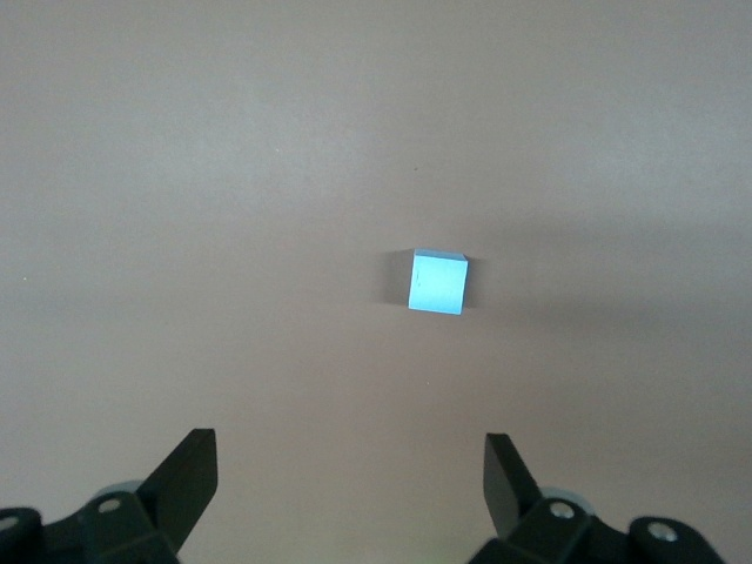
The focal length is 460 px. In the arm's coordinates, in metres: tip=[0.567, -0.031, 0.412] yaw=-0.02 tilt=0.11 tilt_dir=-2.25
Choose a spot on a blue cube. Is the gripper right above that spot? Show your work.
Blue cube: at (440, 282)
Where the gripper would land: (392, 280)
Error right in the image ≈ 0.054 m
Error up in the image ≈ 0.006 m
Image right, in the arm's axes = (cos(yaw), sin(yaw)) = (cos(-0.02), sin(-0.02)) = (1.000, -0.020)
Image up, in the arm's axes = (-sin(yaw), cos(yaw)) = (0.020, 1.000)
Move = error right × image right + error up × image up = 0.054 × (1.000, -0.020) + 0.006 × (0.020, 1.000) = (0.054, 0.005) m
New position = tip + move = (0.567, -0.031) + (0.054, 0.005) = (0.621, -0.026) m
Length of the move = √(0.054² + 0.005²) = 0.054 m
Lined up (within 0.02 m)? 0.054 ≥ 0.02, so no
